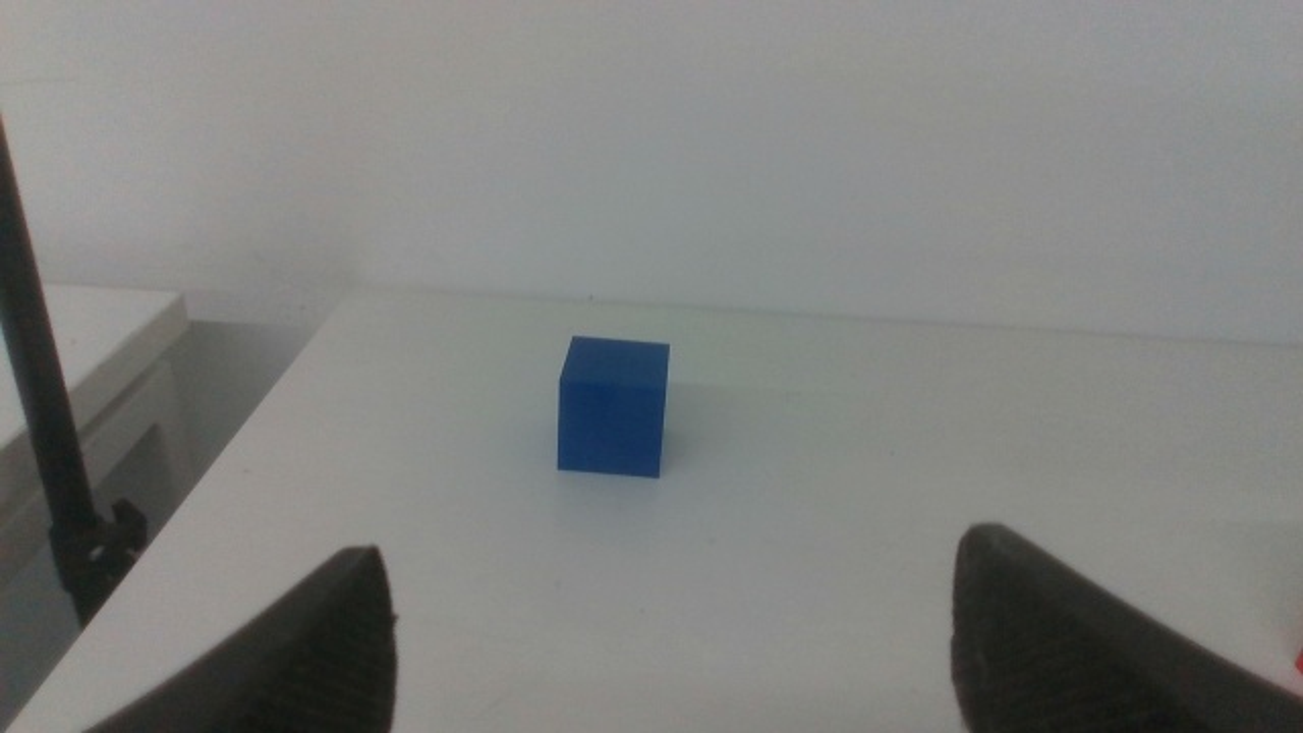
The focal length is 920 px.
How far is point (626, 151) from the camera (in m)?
0.597
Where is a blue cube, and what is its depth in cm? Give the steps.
Pixel: (613, 408)
Edges: (606, 472), (616, 338)
Size in the image = sqrt((616 - 606)^2 + (472 - 338)^2) = 134 px
Real size ≈ 6.8 cm
Depth = focal length * real size / size in the image = 920 * 6.8 / 134 = 46.7 cm
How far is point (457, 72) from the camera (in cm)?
57.8
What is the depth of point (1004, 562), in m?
0.103
